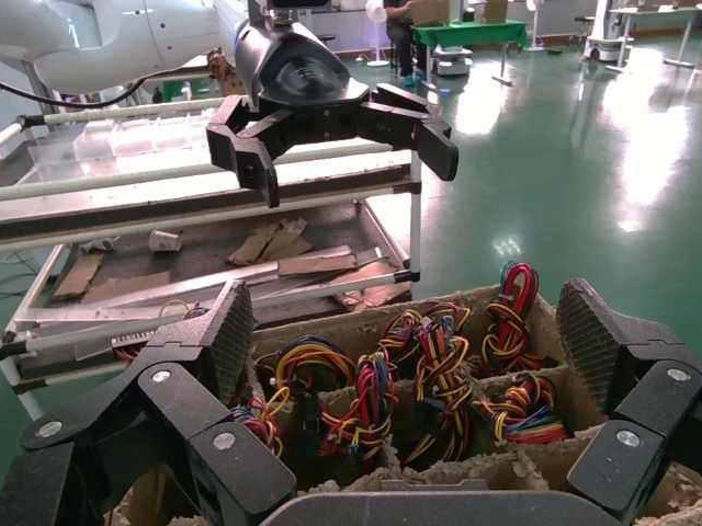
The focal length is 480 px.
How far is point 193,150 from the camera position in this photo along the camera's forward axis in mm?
1272

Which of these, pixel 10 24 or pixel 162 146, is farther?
pixel 162 146

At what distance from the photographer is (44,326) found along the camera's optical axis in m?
1.319

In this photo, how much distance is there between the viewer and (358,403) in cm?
35.2

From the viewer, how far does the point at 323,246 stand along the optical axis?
1.657 metres

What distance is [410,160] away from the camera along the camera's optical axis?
3.931ft

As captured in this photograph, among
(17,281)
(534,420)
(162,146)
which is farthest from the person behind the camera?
(17,281)

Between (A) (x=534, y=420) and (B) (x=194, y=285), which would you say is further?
(B) (x=194, y=285)

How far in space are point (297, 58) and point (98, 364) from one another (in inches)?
45.98

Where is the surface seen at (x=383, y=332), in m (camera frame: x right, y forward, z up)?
(0.032, 0.469, -0.068)

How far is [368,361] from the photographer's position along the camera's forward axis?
0.366 m

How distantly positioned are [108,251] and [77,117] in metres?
0.439

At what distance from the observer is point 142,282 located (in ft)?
4.877

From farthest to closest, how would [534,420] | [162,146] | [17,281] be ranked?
[17,281]
[162,146]
[534,420]

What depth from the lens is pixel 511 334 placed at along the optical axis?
0.473 meters

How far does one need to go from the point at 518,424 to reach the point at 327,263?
120.1cm

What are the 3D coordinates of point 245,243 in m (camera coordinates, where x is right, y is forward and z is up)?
(-0.360, 1.658, 0.065)

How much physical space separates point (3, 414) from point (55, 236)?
1087mm

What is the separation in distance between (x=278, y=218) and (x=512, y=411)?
1.564m

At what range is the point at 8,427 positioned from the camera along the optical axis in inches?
66.80

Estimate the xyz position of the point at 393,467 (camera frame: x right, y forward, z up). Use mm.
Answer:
(32, 352, -152)

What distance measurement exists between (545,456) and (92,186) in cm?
103.4
